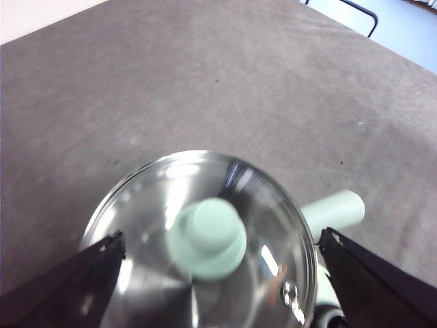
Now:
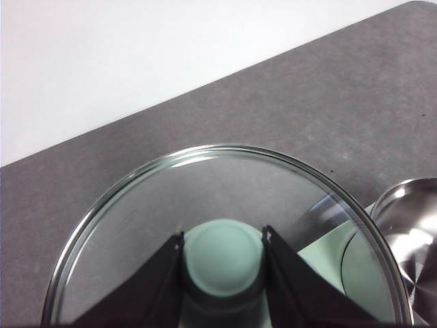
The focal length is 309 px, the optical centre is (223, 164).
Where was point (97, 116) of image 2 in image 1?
out of view
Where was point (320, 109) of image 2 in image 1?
[103, 88]
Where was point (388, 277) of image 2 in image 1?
moved
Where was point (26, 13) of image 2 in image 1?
out of view
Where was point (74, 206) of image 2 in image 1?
out of view
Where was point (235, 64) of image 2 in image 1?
out of view
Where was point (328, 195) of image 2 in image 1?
moved
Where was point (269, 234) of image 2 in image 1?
on the gripper
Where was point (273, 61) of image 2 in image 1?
[42, 33]
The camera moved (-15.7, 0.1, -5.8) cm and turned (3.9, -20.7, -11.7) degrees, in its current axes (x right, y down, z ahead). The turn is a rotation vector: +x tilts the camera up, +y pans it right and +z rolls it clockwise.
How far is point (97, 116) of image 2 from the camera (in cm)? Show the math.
Match in image 1: out of view, so can't triangulate
Depth ≈ 53.2 cm
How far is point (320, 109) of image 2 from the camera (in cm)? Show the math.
Match in image 1: (103, 88)
Lens distortion: small
Without the rotation = (103, 88) rotated by (-3.9, 20.7, 11.7) degrees = (235, 104)
Disparity in x = 235 - 320 = -85 px
Pixels from centre = 235 - 223 = 12 px
Depth = (focal length × move right - pixels from centre × move ahead) / disparity = (309 × (-15.7) - 12 × (-5.8)) / (-85) = (-4851.3 - (-69.6)) / (-85) = -4781.7 / (-85) = 56.3 cm
